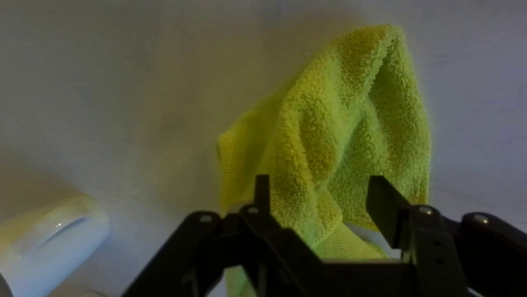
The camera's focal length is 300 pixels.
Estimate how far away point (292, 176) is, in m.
0.165
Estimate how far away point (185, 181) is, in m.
0.284
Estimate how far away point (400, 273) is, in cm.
9.1
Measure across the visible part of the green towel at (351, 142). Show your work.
Physical span ≈ 14.1 cm
Opposite edges: (218, 148), (429, 139)
Apparent span = √((429 − 218)² + (148 − 139)²) = 211 px
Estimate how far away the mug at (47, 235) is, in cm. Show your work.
Physical span ≈ 7.3 cm
Opposite edges: (38, 208), (62, 281)
Apparent span = √((62 − 38)² + (281 − 208)²) = 77 px
Depth = focal length × physical span / apparent span = 300 × 7.3 / 77 = 28.4 cm
